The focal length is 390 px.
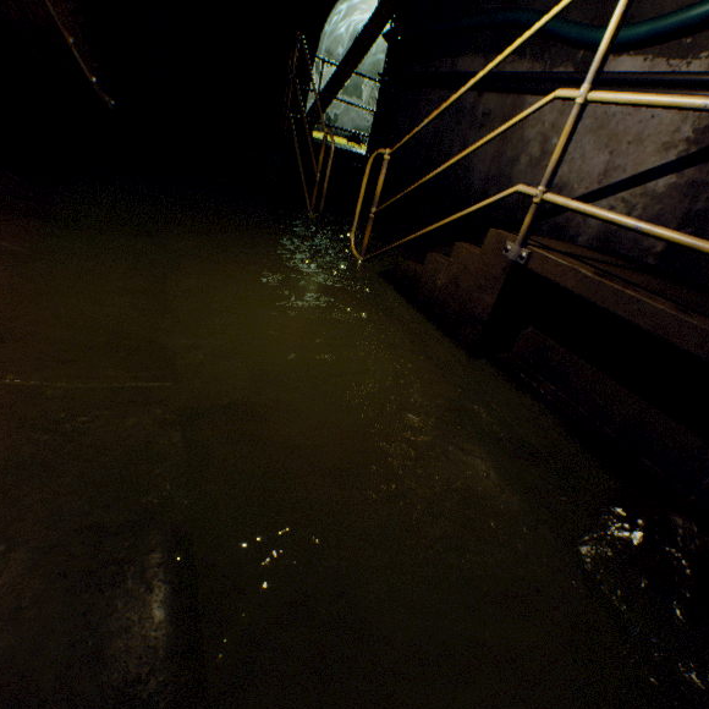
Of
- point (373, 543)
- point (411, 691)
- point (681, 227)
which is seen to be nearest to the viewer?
point (411, 691)

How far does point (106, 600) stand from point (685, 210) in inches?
144

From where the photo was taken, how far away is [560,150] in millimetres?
1892

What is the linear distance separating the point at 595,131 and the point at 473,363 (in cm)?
230

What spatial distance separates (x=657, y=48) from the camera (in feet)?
8.79

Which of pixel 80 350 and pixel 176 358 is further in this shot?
pixel 176 358

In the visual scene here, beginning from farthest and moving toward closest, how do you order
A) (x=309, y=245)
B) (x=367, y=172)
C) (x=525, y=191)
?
(x=309, y=245)
(x=367, y=172)
(x=525, y=191)

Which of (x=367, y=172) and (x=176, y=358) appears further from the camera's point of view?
(x=367, y=172)

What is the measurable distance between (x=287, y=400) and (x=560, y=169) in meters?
3.19

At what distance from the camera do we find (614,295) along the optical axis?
1729 millimetres

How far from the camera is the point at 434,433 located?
213 cm

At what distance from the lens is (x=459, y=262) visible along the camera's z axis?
2.59 metres

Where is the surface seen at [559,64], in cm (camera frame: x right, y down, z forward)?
(183, -259, 335)

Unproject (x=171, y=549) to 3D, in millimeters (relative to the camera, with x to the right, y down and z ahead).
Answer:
(-531, 566, 1177)

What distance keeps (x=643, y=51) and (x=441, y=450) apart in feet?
10.8

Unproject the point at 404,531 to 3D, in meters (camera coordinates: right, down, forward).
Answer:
(0.20, 0.69, 1.56)

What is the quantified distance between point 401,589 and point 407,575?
61 mm

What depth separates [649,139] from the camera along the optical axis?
2.76 metres

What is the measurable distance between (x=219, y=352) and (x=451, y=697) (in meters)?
1.86

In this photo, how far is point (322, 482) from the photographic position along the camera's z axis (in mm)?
1673

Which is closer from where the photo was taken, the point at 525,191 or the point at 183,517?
the point at 183,517

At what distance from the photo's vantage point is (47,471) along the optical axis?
1271mm

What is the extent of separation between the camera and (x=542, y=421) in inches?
87.0
